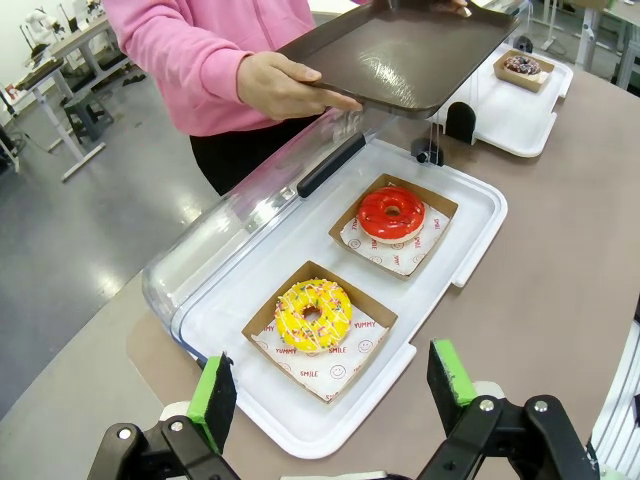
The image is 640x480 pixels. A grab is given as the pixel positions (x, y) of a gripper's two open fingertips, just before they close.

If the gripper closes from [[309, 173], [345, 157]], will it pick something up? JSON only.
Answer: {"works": false, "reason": "slips"}

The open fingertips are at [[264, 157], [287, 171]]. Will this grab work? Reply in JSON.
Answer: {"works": false, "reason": "misses"}

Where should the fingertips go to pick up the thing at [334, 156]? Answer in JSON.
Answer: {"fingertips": [[307, 164], [342, 172]]}

